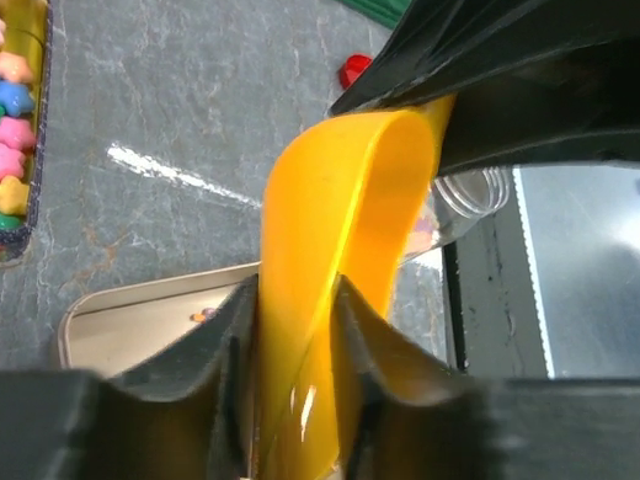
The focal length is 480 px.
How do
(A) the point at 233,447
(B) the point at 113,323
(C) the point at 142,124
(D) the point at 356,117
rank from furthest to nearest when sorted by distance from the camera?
1. (C) the point at 142,124
2. (B) the point at 113,323
3. (D) the point at 356,117
4. (A) the point at 233,447

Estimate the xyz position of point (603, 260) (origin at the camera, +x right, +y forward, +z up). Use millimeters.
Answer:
(380, 659, -27)

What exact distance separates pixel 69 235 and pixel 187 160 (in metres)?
0.10

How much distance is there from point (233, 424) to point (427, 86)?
0.361 ft

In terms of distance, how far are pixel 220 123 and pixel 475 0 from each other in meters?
0.28

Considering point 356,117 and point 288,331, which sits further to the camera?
point 356,117

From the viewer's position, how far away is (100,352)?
0.28 meters

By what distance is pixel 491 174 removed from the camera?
1.167 feet

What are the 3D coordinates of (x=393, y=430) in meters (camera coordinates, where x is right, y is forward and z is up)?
(0.009, 0.062, -0.024)

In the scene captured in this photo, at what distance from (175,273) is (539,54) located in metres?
0.26

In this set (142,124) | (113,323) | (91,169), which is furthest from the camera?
(142,124)

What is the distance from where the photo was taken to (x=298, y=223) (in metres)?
0.12

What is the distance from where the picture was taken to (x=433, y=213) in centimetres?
35.2

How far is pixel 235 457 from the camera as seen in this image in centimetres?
10.5

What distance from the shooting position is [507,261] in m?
0.53

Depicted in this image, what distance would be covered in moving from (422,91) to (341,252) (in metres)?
0.07

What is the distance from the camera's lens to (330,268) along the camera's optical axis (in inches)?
4.36

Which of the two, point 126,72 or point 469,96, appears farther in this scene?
point 126,72

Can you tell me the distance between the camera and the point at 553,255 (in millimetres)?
594

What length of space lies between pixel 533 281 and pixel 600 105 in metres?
0.44

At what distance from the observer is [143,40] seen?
37.7 centimetres

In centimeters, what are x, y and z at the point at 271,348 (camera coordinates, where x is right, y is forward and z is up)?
(-1.1, 11.3, -2.5)
